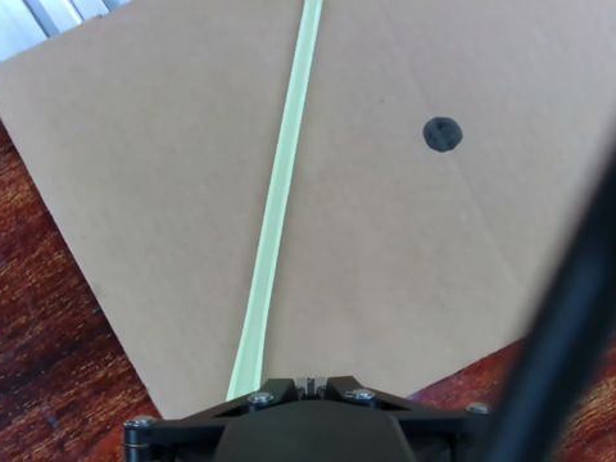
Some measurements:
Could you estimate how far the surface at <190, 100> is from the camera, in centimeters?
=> 34.7 centimeters
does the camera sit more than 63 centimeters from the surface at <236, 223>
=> nope
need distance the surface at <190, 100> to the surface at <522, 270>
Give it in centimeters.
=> 22.4 centimeters
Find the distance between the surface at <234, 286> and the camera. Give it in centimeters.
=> 35.0 centimeters
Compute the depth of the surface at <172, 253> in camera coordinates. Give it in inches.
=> 13.8 inches
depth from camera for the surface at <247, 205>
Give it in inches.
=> 13.7 inches
